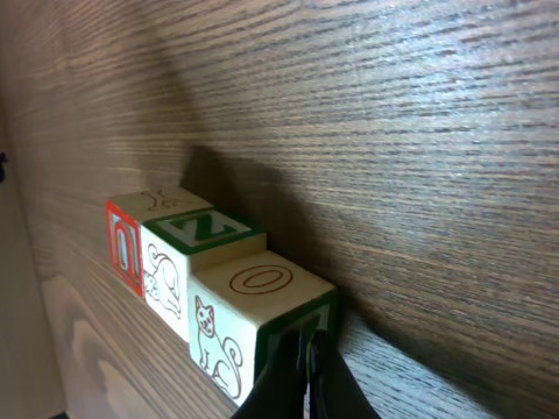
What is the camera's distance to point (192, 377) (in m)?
0.195

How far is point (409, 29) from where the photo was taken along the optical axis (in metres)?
0.077

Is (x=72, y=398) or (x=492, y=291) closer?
(x=492, y=291)

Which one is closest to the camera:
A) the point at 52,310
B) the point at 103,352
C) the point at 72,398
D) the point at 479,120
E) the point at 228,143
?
the point at 479,120

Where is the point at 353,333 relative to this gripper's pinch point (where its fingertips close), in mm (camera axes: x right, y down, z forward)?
(14, 0, 10)

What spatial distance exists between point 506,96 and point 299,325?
68mm

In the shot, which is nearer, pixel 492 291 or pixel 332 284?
pixel 492 291

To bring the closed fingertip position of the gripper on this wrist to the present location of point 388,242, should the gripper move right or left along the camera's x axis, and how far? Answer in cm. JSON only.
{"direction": "right", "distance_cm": 2.0}

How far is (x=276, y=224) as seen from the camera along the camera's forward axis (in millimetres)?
121

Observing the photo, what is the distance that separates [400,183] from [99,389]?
0.381 metres

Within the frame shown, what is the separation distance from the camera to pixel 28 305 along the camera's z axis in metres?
0.480

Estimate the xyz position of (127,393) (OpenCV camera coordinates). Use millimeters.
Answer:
(-114, 140, 294)

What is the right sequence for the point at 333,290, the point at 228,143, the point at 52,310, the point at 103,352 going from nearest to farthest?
the point at 333,290, the point at 228,143, the point at 103,352, the point at 52,310

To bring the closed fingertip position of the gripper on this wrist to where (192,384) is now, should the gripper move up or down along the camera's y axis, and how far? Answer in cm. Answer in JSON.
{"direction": "down", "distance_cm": 5.6}

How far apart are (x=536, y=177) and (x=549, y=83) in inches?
0.64

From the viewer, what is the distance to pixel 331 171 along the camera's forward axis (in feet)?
0.327

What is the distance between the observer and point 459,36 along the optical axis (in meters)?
0.069

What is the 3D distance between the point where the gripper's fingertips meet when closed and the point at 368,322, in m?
0.018

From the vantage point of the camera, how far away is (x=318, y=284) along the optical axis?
0.104 m

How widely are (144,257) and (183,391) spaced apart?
0.119 metres

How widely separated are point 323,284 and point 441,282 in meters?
0.033

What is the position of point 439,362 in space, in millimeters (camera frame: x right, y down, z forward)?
(38, 36, 86)

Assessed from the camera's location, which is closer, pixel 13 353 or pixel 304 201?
pixel 304 201

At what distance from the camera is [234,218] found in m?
0.132

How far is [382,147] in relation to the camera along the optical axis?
0.087 m

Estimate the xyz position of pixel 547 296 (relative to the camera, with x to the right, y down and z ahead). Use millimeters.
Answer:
(50, 16, 66)

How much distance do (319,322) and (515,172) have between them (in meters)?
0.060
